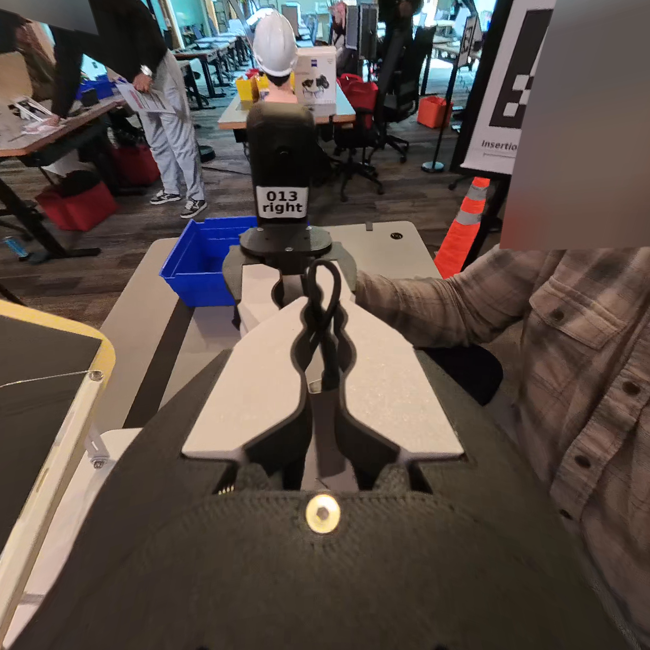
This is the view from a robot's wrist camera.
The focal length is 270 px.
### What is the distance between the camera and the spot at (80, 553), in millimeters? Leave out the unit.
47

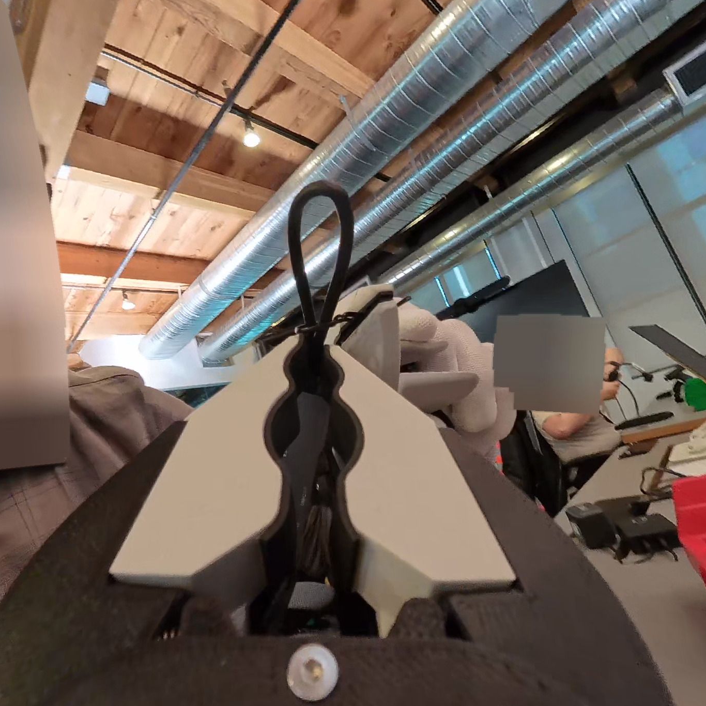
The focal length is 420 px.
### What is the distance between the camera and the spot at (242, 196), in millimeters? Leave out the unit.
3625

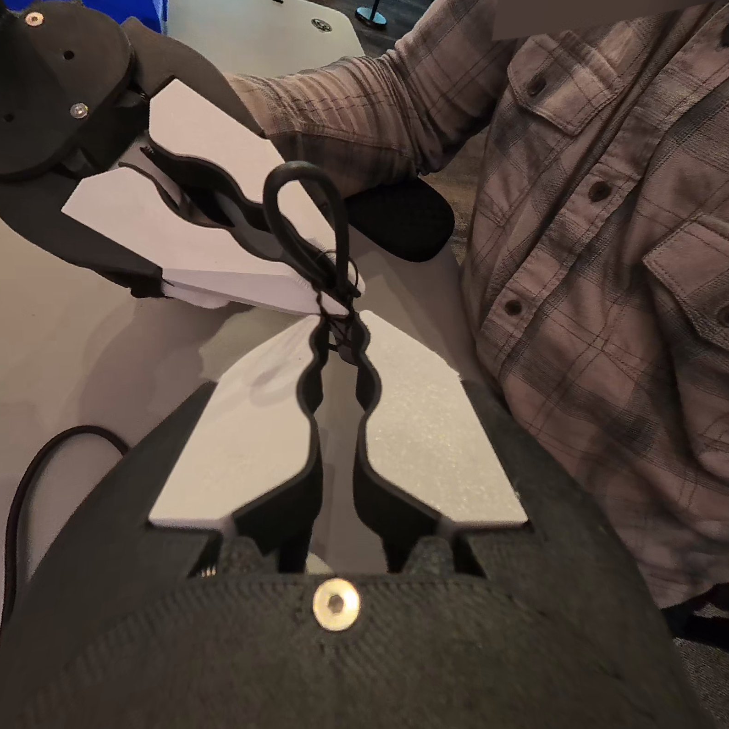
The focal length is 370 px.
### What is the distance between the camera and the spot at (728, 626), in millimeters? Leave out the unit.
505

